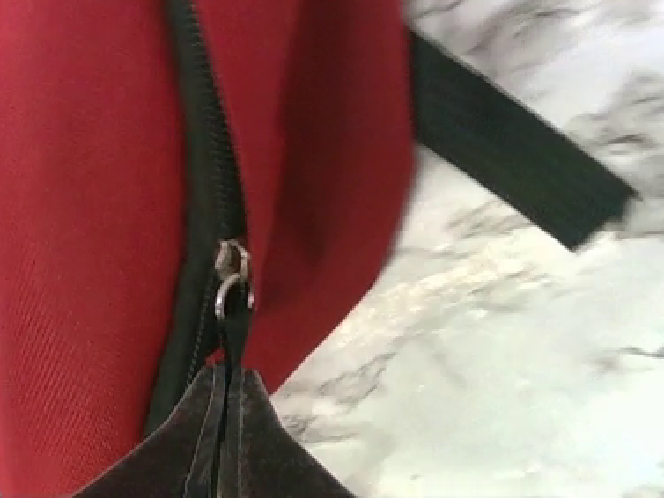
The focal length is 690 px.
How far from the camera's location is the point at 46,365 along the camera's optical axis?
0.150m

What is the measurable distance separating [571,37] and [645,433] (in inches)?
4.54

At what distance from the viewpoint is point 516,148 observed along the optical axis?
0.194 meters

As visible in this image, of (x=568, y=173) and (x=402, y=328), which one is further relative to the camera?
(x=402, y=328)

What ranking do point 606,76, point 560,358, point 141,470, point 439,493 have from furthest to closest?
point 439,493, point 560,358, point 606,76, point 141,470

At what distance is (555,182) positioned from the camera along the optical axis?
0.634 ft

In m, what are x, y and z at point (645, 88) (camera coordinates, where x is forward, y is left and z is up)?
(0.177, -0.075, 0.038)

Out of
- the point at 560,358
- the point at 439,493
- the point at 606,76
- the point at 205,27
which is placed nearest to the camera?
the point at 205,27

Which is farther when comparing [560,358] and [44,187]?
[560,358]

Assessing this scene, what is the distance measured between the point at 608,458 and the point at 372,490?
0.088m

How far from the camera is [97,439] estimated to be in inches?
6.00

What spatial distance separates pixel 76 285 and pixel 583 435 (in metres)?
0.159

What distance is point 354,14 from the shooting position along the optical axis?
0.178m

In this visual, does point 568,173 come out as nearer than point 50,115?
No

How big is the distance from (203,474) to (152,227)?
71mm

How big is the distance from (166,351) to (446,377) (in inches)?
4.36

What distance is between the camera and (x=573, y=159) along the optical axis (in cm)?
18.9

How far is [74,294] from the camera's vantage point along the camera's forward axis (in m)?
0.147

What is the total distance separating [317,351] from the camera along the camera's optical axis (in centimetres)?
25.0

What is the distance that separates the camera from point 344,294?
212 mm

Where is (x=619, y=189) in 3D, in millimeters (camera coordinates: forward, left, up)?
(188, -74, 15)

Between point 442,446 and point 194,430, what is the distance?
0.158 metres

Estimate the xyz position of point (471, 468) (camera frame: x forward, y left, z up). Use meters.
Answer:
(0.240, -0.048, -0.076)
